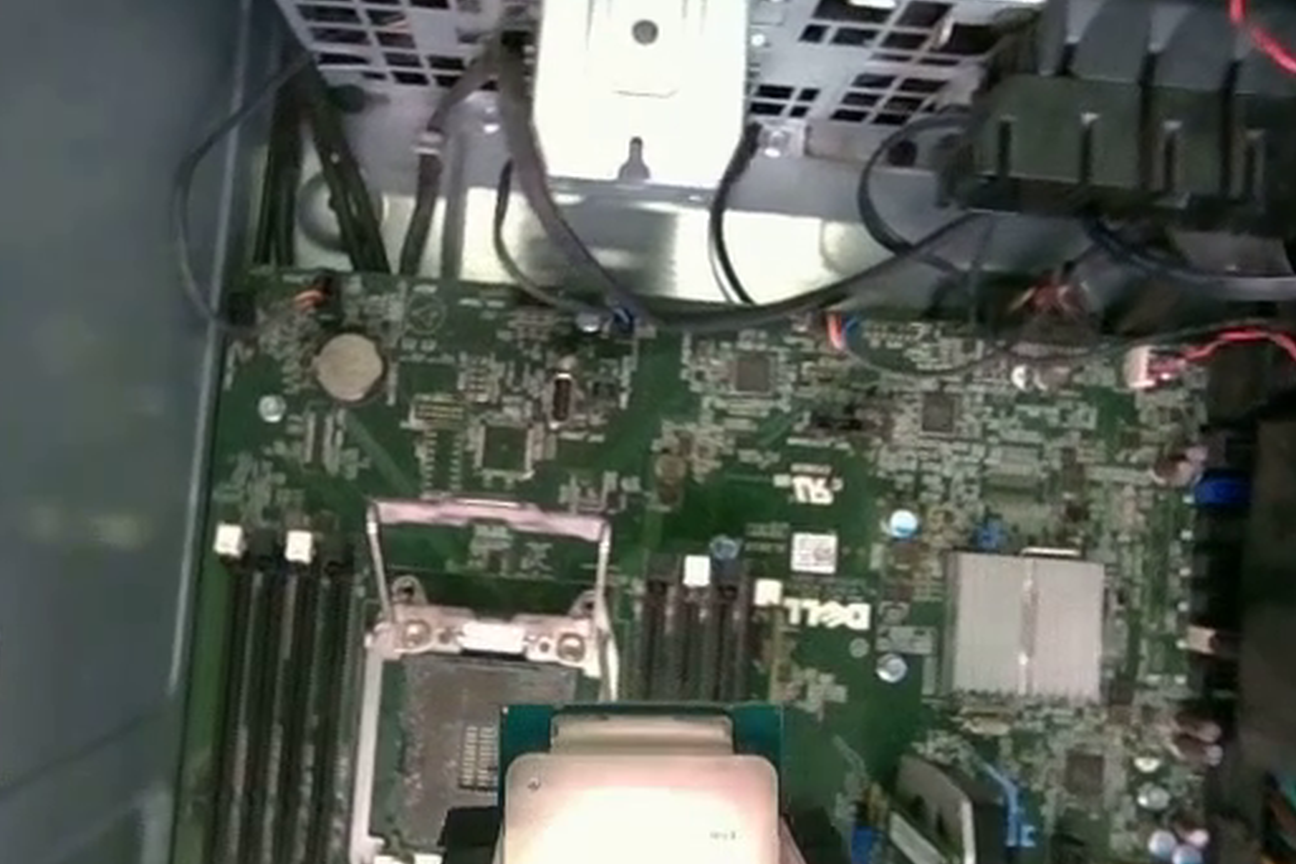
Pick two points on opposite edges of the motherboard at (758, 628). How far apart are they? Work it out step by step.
True size ≈ 29.9 cm
Edges: (199, 607), (1181, 644)
Apparent size = √((1181 - 199)² + (644 - 607)²) = 983 px
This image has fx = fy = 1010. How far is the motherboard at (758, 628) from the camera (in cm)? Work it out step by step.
Distance = focal length × true size / apparent size = 1010 × 29.9 / 983 = 30.7 cm
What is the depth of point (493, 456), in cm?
30.7
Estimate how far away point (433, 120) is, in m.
0.323
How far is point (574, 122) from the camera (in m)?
0.230
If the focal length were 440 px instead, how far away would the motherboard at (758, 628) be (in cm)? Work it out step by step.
Distance = focal length × true size / apparent size = 440 × 29.9 / 983 = 13.4 cm
